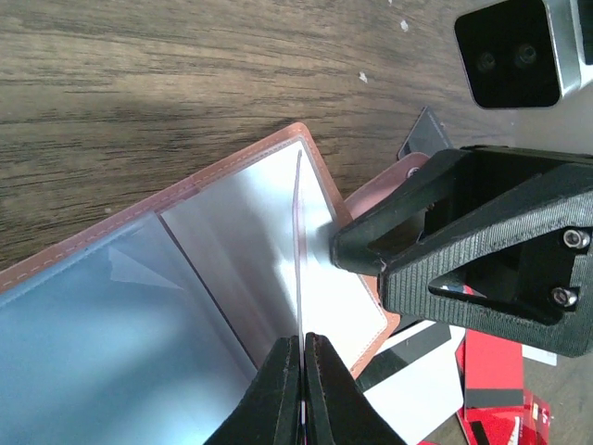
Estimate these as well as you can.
Q: Tell me how far into the scene the spot at (486,76) sits, measured from the camera. Give it in cm.
A: 15.0 centimetres
Q: Tell me how far into the scene the card holder at (222,241) sits, measured from the camera. Give it in cm.
A: 12.4 centimetres
Q: Please report the distance between the lens and the spot at (158,425). Give it in cm.
A: 10.6 centimetres
Q: What depth does the camera see the spot at (86,78) at in cm?
A: 10.7 centimetres
